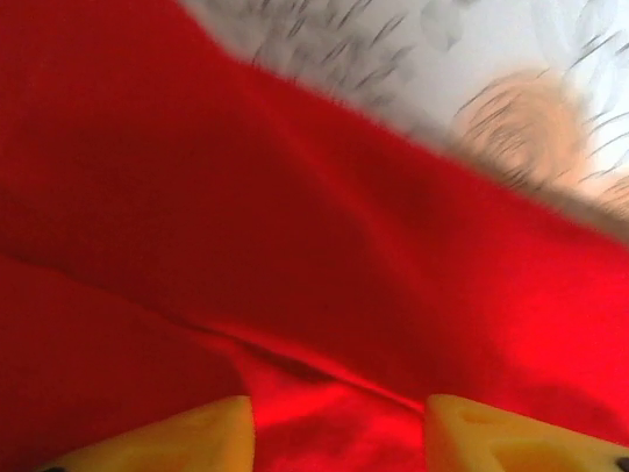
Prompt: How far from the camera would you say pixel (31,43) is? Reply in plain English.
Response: Pixel (31,43) appears at a camera distance of 7.0 cm.

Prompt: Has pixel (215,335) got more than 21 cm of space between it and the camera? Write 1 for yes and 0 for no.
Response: 0

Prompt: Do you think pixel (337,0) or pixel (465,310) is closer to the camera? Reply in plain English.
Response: Of pixel (337,0) and pixel (465,310), nearest the camera position is pixel (337,0).

